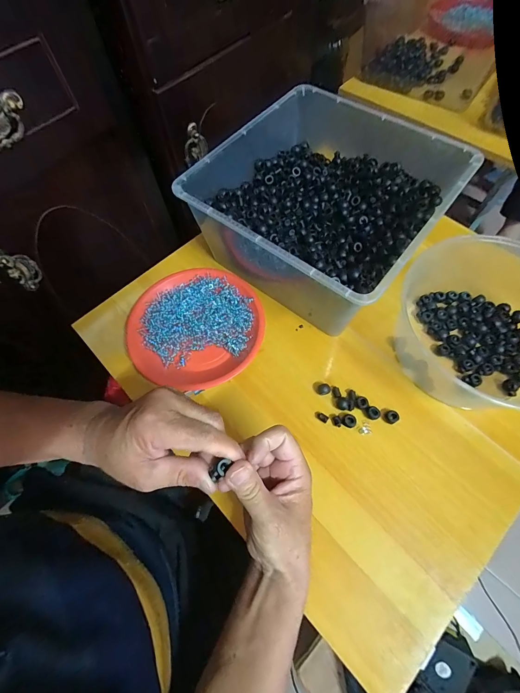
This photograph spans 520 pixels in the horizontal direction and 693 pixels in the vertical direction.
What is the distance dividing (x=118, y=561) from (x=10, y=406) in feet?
0.627

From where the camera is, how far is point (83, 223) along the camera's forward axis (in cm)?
56.8

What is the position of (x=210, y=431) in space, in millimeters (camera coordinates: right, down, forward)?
(-39, 67, 245)

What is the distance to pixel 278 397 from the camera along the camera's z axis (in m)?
0.426

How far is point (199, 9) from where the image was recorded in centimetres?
41.6

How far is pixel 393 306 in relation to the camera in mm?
475

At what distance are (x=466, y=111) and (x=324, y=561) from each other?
935mm

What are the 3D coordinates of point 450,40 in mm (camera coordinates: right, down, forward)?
(506, -812, 823)

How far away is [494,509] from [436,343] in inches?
8.44

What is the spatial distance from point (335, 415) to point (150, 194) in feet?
1.678

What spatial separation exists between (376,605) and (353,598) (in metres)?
0.024

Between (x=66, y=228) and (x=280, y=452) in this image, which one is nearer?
(x=280, y=452)

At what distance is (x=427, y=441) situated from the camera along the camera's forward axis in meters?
0.390

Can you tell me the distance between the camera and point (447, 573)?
34.0cm

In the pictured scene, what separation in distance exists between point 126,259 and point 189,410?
55.6cm

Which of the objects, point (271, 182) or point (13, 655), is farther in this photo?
point (271, 182)

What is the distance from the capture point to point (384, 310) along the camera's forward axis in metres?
0.473

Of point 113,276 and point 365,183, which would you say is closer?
point 365,183

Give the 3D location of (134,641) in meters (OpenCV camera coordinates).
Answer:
(-0.113, 0.267, 0.280)

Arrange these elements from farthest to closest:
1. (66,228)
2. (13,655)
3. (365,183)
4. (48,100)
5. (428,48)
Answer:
(428,48)
(66,228)
(365,183)
(48,100)
(13,655)

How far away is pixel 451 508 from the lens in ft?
1.198

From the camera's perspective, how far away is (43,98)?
0.356 meters

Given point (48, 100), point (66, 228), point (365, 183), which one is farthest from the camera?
point (66, 228)
